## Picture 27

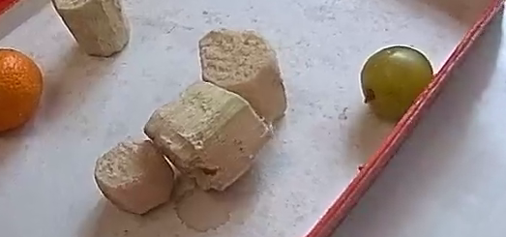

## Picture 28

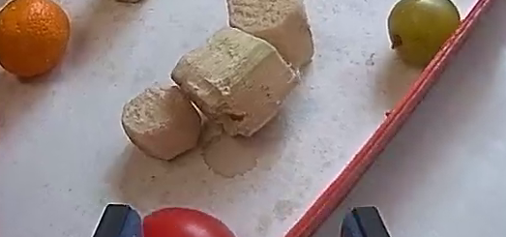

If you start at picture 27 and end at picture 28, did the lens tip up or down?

Down.

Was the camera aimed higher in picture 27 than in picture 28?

Yes.

